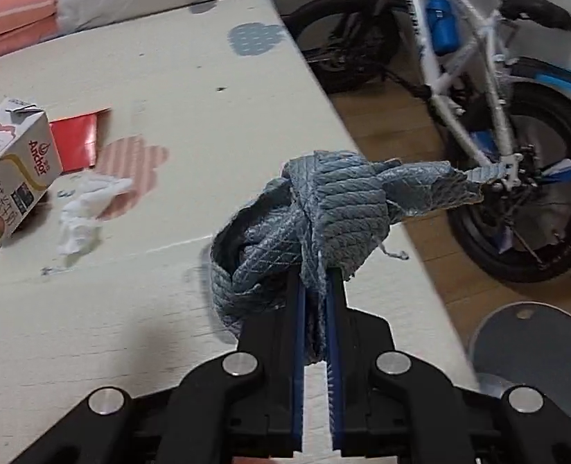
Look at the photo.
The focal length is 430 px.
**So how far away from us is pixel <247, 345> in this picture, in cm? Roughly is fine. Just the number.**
9

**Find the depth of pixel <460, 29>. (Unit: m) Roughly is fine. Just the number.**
0.89

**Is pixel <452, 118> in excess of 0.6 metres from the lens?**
Yep

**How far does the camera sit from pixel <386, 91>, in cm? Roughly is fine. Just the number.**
145

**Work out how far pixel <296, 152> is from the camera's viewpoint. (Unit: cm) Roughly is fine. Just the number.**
48

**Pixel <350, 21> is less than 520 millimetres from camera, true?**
Nope

